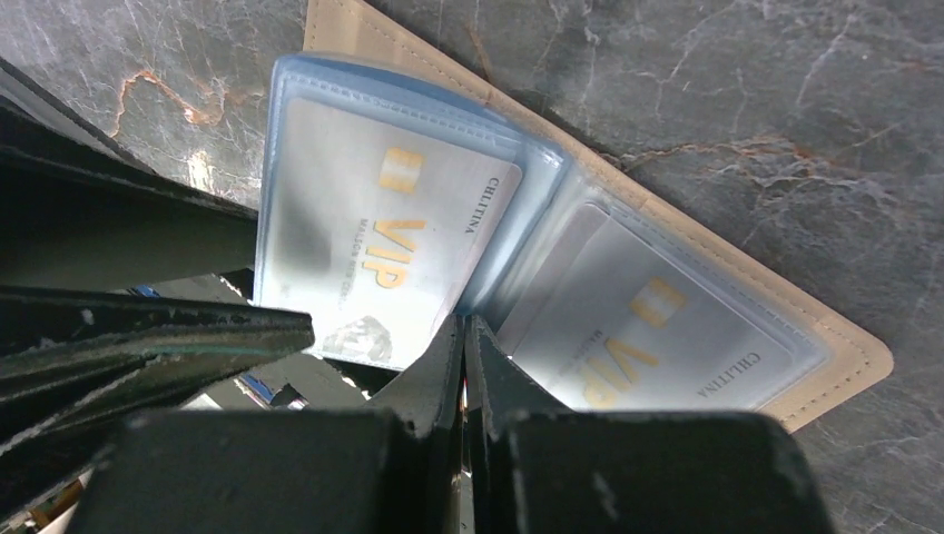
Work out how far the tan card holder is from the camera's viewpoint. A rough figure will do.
The camera is separated from the tan card holder by 5 inches.
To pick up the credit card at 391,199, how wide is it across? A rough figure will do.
The credit card at 391,199 measures 2 inches across.
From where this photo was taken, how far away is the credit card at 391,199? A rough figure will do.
The z-distance from the camera to the credit card at 391,199 is 5 inches.
